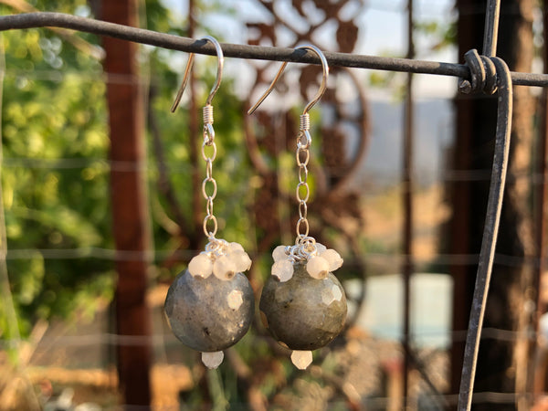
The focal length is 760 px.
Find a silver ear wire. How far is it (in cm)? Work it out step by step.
Pixel: (281, 71)
Opposite edges: (247, 112), (327, 64)
Apparent span = √((327 - 247)² + (112 - 64)²) = 93 px
Physical span ≈ 1.6 cm
Depth = focal length · physical span / apparent span = 760 · 1.6 / 93 = 13.1 cm
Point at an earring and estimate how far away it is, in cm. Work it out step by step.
Pixel: (211, 271)
Opposite edges: (208, 36), (214, 367)
Apparent span = √((214 - 208)² + (367 - 36)²) = 331 px
Physical span ≈ 6.1 cm
Depth = focal length · physical span / apparent span = 760 · 6.1 / 331 = 14.0 cm
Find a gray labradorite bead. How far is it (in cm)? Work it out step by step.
Pixel: (209, 310)
Opposite edges: (165, 311), (253, 310)
Apparent span = √((253 - 165)² + (311 - 310)²) = 88 px
Physical span ≈ 1.6 cm
Depth = focal length · physical span / apparent span = 760 · 1.6 / 88 = 13.8 cm
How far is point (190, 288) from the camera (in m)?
0.140
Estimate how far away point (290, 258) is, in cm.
14.4
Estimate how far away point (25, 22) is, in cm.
12.2
